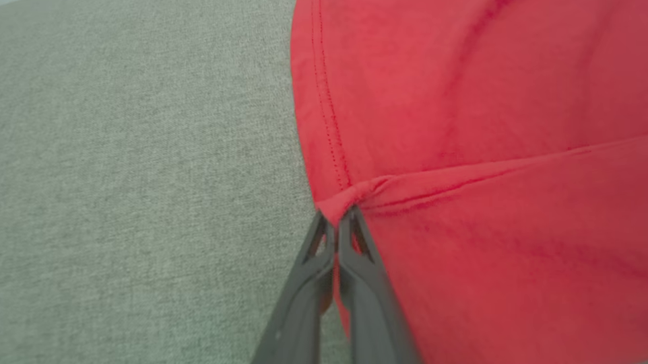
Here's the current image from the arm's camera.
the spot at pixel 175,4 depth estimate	8.7 inches
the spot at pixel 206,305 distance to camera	4.5 inches
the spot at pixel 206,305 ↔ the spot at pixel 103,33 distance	7.5 inches
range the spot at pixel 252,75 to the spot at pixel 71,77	4.2 inches
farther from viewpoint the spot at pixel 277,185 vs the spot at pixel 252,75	the spot at pixel 252,75
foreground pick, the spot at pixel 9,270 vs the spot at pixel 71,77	the spot at pixel 9,270
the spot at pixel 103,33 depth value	8.2 inches
